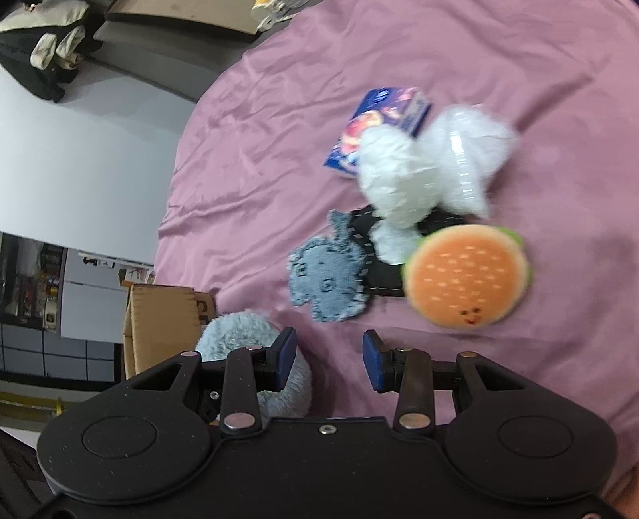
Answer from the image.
[request] How much is the distance from point 112,214 to the burger plush @ 465,275 (cm)? Format: JSON
[reply] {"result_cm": 148.3}
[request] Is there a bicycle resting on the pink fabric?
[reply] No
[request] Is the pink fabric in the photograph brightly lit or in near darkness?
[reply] Brightly lit
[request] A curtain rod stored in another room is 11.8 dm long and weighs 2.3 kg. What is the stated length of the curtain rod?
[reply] The stated length of the curtain rod is 11.8 dm.
[request] Camera distance of point 101,366 (cm)? Format: JSON
[reply] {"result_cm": 227.0}
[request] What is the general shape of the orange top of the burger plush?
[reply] Rounded, like a dome
